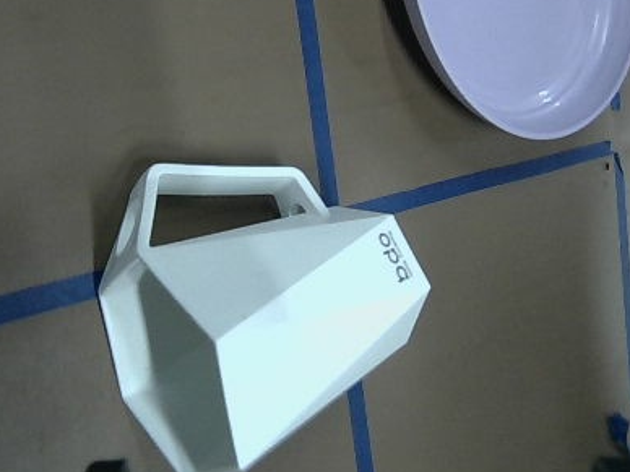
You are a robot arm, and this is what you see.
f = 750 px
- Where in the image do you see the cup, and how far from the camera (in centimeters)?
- (268, 334), 24.2 centimetres
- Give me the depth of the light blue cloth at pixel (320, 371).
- I can't spot any light blue cloth.
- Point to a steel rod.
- I don't see a steel rod.
